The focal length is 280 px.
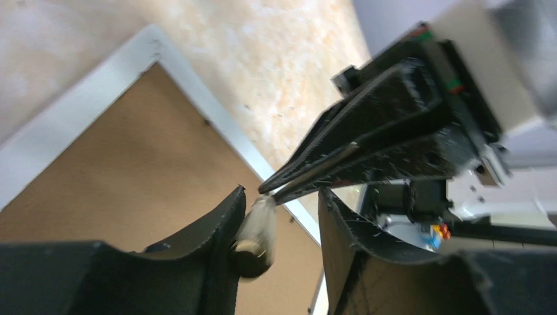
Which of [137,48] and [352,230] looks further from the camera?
[137,48]

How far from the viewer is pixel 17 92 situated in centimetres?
15.4

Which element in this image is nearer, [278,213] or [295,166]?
[295,166]

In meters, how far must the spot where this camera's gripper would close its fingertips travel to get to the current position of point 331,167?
0.034

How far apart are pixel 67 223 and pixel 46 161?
0.117 ft

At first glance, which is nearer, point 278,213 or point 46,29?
point 46,29

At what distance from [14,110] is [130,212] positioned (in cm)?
8.2

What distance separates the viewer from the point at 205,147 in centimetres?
22.8

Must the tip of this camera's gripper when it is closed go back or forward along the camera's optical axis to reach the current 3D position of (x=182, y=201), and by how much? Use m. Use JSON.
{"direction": "forward", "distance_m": 0.061}

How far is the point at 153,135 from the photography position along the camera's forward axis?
193mm

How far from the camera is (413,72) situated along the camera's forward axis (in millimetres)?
118

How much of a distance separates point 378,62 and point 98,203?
17.5 cm

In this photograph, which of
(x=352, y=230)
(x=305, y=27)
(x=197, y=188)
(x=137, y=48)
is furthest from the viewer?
(x=305, y=27)

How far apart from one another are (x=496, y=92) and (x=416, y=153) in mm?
41

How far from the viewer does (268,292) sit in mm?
283

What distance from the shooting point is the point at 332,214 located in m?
0.109

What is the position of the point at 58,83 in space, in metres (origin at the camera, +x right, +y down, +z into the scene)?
(-0.135, -0.045, 0.168)

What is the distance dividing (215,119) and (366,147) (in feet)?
0.431

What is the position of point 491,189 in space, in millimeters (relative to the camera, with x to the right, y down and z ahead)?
(298, 46, 401)

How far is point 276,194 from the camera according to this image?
0.609 ft

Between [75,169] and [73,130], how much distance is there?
22 millimetres

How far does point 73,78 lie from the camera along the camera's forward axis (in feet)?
0.573

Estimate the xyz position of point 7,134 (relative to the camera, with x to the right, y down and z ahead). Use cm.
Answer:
(-14.7, -1.2, 15.0)

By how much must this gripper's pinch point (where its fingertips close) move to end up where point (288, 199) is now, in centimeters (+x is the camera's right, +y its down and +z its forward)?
(0.4, 0.8, 3.4)

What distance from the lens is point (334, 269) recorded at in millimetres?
103

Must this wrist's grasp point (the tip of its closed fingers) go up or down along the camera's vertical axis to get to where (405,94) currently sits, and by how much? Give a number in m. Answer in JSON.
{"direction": "up", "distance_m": 0.046}

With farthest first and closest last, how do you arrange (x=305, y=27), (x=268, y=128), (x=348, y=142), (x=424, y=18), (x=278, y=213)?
(x=424, y=18)
(x=305, y=27)
(x=268, y=128)
(x=278, y=213)
(x=348, y=142)
